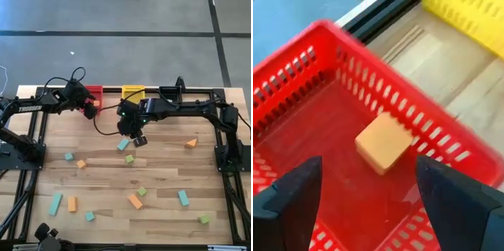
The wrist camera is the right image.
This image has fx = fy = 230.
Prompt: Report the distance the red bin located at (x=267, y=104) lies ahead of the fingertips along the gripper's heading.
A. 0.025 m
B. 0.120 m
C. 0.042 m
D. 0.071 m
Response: D.

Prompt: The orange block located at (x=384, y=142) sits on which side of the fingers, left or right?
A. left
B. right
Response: B.

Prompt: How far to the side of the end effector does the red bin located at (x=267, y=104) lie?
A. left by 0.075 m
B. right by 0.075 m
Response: A.

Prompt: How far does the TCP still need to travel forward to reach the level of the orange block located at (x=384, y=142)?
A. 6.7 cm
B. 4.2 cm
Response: B.

